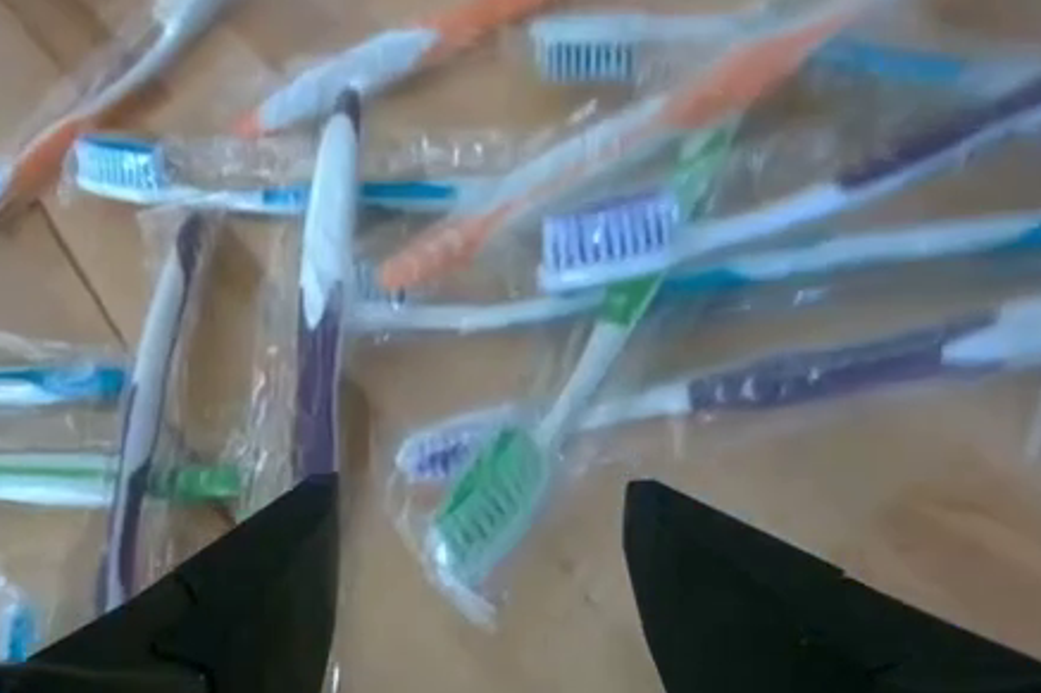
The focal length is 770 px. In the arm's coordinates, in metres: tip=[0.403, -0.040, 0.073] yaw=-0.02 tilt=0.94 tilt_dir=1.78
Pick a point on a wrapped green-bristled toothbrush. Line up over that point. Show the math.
Wrapped green-bristled toothbrush: at (515, 451)
Going straight down, the gripper lands at: (552, 610)
Error right in the image ≈ -0.002 m
Error up in the image ≈ 0.027 m
Image right, in the arm's axes = (cos(yaw), sin(yaw)) = (cos(-0.02), sin(-0.02)) = (1.000, -0.020)
Image up, in the arm's axes = (-sin(yaw), cos(yaw)) = (0.020, 1.000)
Move = error right · image right + error up · image up = -0.002 · (1.000, -0.020) + 0.027 · (0.020, 1.000) = (-0.001, 0.027) m
Target = tip + move = (0.403, -0.040) + (-0.001, 0.027) = (0.402, -0.013) m
Length of the move = √((-0.001)² + 0.027²) = 0.027 m
Lined up to begin with (within 0.02 m)? 0.027 ≥ 0.02, so no
